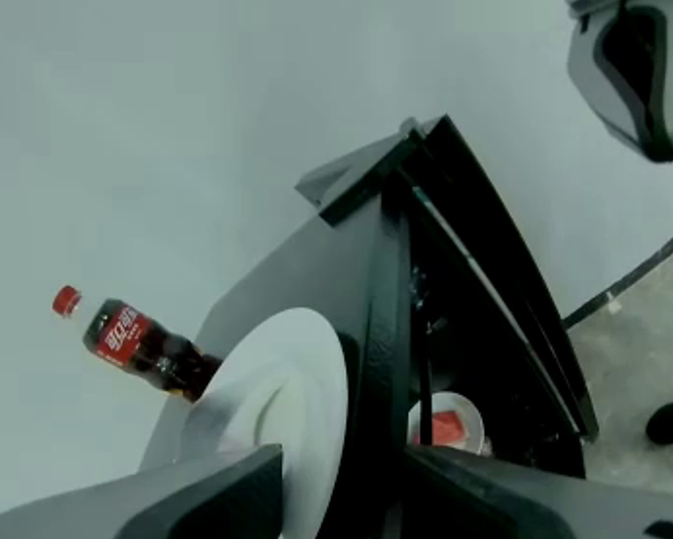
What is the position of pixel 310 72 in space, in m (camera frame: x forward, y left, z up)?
(0.487, 0.046, 0.354)

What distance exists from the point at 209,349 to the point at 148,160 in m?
0.47

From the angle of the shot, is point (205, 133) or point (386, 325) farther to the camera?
point (205, 133)

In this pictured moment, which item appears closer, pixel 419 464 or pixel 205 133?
pixel 419 464

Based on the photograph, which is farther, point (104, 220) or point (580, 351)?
point (580, 351)

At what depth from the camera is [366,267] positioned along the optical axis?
0.447 ft

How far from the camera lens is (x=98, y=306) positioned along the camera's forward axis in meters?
0.24

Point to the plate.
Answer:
(283, 395)

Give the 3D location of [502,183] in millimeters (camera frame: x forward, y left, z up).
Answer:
(619, -377, 204)

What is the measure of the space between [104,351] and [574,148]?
924 mm

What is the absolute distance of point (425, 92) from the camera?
51.4 cm

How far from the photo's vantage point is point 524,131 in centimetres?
55.5

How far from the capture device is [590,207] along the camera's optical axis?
0.65 metres

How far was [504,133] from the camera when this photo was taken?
0.56 metres

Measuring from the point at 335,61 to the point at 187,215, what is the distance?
422mm

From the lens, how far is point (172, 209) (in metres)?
0.58

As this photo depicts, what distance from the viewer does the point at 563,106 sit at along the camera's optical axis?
520 millimetres

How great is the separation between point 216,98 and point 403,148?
0.45 m
